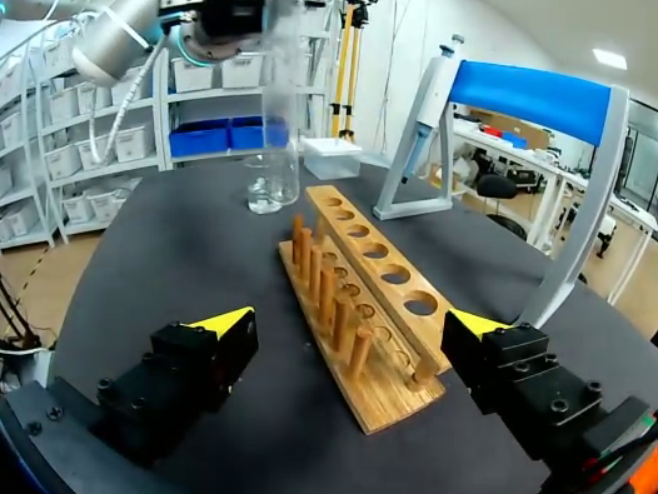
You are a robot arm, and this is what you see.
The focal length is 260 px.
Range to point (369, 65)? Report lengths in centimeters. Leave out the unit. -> 205.2
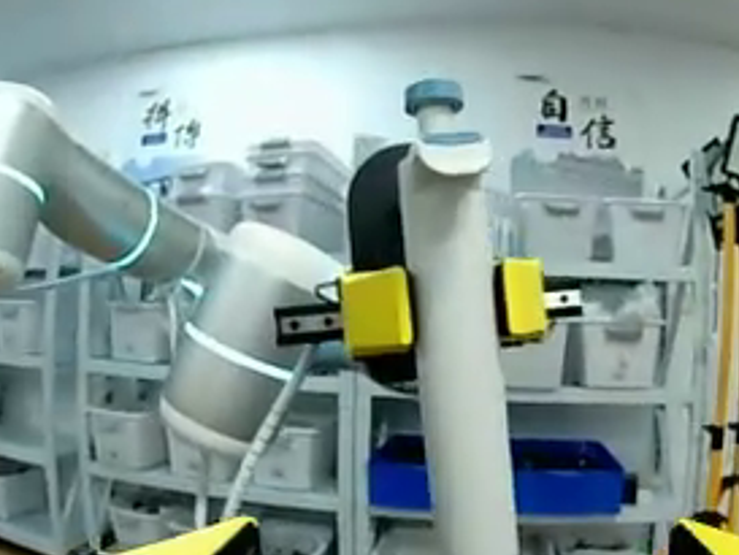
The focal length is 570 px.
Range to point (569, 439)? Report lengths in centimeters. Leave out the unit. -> 218.9
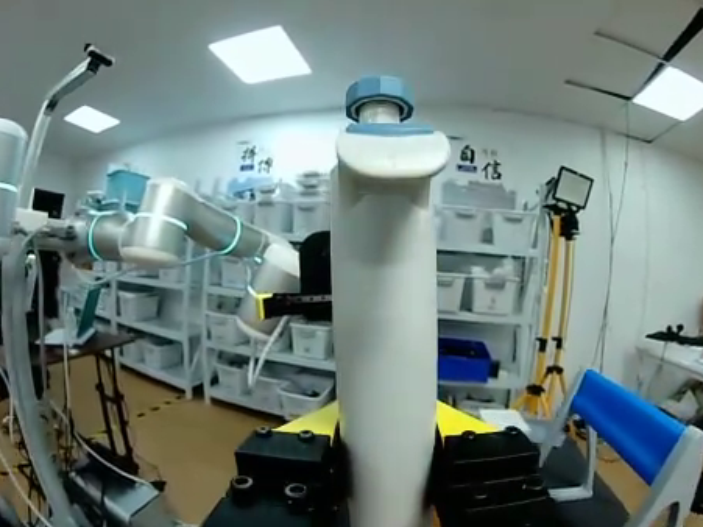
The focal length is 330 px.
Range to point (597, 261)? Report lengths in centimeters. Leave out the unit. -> 212.2
